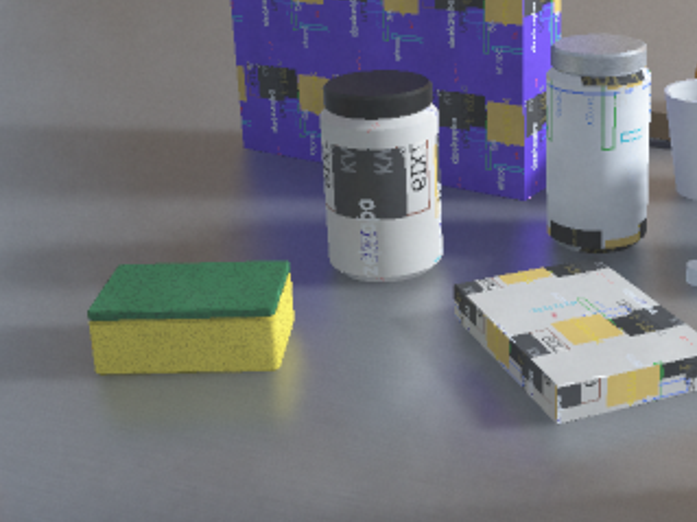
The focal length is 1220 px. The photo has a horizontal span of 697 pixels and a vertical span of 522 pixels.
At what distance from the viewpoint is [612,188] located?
2.564 feet

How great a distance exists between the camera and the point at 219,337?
26.56 inches

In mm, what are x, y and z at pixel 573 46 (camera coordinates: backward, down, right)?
(-774, -139, 145)

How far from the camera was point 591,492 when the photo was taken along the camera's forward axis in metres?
0.552

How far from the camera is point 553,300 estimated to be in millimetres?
691

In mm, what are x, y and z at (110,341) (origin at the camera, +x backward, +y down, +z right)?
(-681, 43, -128)

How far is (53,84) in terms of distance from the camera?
51.90 inches

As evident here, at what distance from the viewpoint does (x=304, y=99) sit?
100.5 cm

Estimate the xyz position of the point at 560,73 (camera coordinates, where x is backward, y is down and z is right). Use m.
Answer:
(-0.774, -0.122, 0.137)

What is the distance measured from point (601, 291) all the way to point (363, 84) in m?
0.200

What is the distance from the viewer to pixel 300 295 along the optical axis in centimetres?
77.3

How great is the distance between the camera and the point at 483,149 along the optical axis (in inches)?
35.92

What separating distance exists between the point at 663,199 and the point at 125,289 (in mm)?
411

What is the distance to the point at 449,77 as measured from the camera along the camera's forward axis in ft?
2.983
